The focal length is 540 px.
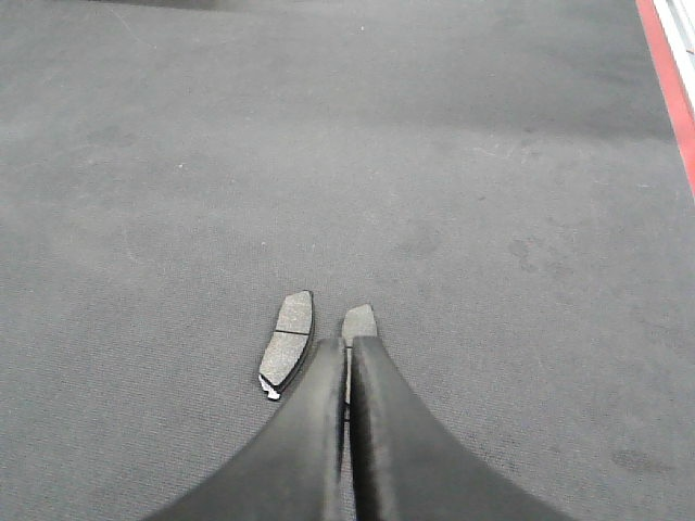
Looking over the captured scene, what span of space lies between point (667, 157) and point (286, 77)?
1.743ft

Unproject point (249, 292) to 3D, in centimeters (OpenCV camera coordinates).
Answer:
(-10.2, 5.1, 54.3)

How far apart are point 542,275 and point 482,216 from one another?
0.098 meters

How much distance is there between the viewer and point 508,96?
0.771 m

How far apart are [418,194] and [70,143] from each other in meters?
0.468

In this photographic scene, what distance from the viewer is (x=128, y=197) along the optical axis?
2.112 feet

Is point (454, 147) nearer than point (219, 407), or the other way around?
point (219, 407)

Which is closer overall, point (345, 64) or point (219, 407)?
point (219, 407)

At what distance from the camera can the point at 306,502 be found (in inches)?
2.58

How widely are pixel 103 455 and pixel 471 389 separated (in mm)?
309

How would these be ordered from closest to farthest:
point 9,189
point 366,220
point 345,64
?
point 366,220
point 9,189
point 345,64

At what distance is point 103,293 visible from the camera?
545 mm

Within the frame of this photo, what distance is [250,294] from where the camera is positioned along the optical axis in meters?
0.541

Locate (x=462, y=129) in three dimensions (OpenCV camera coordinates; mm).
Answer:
(149, -151, 721)

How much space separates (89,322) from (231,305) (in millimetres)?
136

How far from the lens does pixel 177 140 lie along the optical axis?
0.716 meters

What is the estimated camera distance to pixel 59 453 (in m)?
0.438

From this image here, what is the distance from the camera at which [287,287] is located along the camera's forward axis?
1.794 feet

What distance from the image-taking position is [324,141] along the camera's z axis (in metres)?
0.710

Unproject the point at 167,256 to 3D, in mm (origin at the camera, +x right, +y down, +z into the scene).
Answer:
(-196, 15, 577)

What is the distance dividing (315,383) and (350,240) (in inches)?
19.30

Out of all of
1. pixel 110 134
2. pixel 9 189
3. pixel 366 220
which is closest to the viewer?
pixel 366 220

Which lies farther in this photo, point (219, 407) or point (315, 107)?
point (315, 107)
